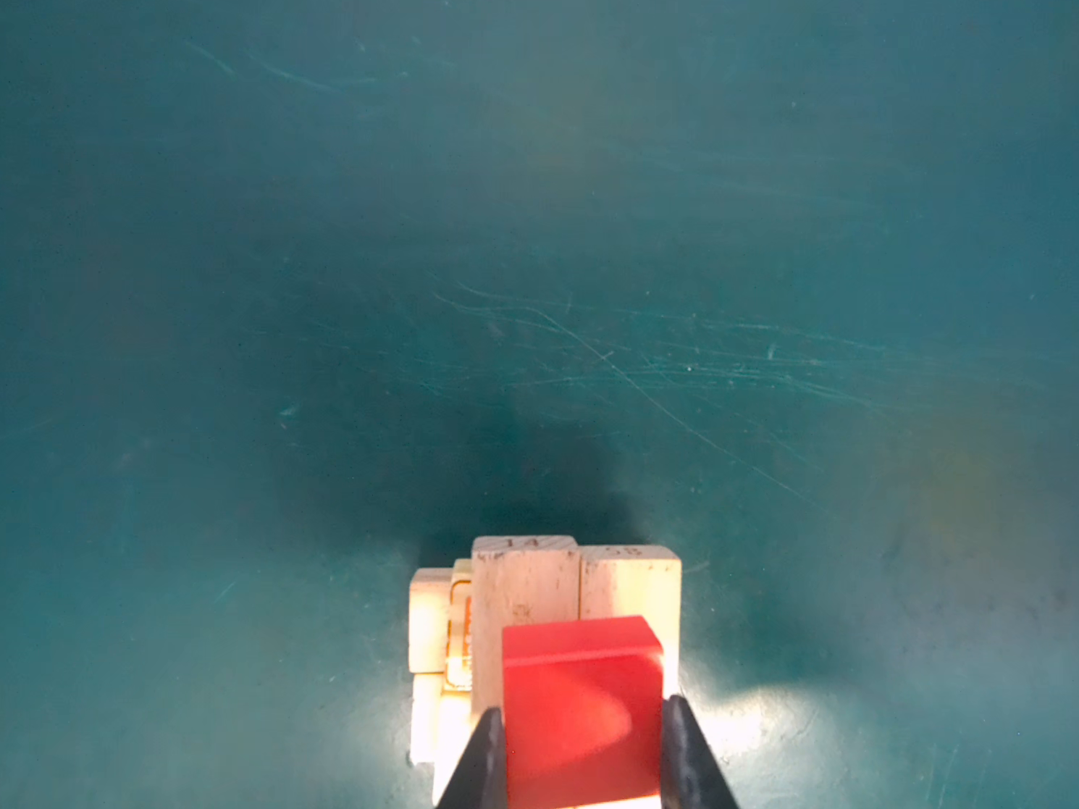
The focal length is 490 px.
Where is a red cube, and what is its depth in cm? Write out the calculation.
Location: (582, 671)
Edge pixels: (504, 718), (660, 710)
Apparent size = √((660 − 504)² + (718 − 710)²) = 156 px
Physical size ≈ 2.9 cm
Distance from the camera = focal length × physical size ÷ apparent size = 490 × 2.9 ÷ 156 = 9.1 cm
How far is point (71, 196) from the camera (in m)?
0.130
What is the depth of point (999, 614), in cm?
17.8
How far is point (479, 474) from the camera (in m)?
0.149
